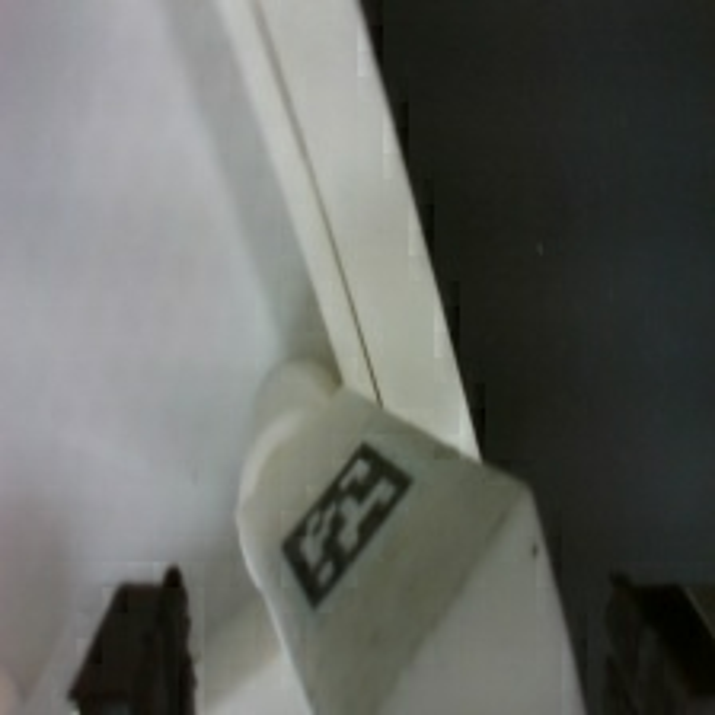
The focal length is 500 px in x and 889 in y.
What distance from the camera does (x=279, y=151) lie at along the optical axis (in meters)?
0.12

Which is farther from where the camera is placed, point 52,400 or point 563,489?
point 563,489

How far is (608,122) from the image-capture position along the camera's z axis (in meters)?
0.16

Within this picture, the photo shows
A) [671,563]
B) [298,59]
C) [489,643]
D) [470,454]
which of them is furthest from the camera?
[671,563]

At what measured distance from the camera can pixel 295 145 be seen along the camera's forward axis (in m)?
0.12

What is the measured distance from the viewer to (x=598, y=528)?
0.18 m

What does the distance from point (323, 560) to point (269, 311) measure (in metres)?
0.07

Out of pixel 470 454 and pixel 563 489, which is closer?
pixel 470 454

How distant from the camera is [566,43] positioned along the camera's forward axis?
155 mm

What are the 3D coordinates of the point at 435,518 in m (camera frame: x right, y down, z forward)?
(0.011, 0.014, 0.075)

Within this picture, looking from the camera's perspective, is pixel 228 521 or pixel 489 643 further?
pixel 228 521

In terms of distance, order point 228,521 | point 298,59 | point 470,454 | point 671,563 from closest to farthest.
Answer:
point 298,59, point 470,454, point 228,521, point 671,563

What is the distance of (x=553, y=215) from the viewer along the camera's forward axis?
0.535 feet

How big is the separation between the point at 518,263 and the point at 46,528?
0.15 meters

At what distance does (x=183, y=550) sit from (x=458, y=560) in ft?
0.38

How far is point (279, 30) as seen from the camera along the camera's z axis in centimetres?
11.5

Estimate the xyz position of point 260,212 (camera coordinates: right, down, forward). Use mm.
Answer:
(-30, -23, 146)

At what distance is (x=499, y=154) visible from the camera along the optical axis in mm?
158

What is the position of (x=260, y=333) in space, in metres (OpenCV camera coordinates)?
(-0.031, -0.003, 0.152)

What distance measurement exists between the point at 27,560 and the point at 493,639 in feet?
0.48

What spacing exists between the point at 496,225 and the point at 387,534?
0.10 metres

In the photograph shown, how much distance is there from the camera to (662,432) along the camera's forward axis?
18.1 cm

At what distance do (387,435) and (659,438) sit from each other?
0.425 ft
